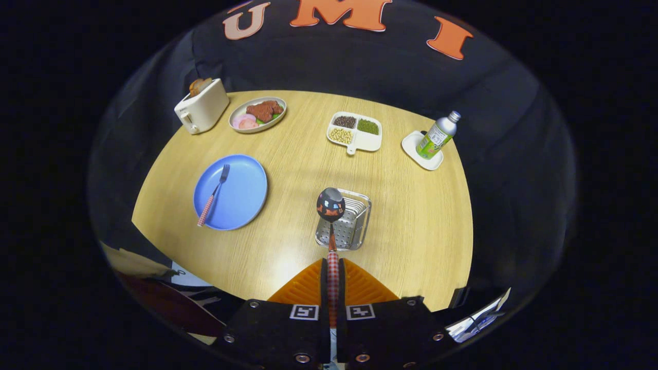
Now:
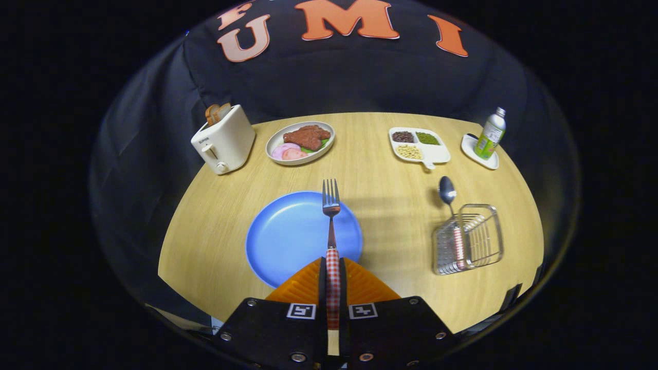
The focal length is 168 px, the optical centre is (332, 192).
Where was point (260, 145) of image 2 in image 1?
[229, 112]
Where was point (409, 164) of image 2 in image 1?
[336, 146]
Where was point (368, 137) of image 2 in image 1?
[314, 117]
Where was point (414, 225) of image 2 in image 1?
[313, 198]
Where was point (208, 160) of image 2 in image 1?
[185, 123]
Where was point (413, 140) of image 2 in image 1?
[353, 125]
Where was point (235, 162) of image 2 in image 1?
[204, 126]
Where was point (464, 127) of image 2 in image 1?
[424, 123]
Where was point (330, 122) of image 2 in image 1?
[291, 99]
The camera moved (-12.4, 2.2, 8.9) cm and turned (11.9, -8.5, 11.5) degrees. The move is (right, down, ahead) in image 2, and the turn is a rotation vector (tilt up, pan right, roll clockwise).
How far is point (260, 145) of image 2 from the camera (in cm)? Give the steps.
Same point in image 1: (229, 112)
Lens distortion: too large to triangulate
Depth ≈ 50.0 cm
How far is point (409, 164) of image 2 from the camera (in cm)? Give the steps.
Same point in image 1: (336, 146)
Lens distortion: too large to triangulate
Depth ≈ 36.3 cm
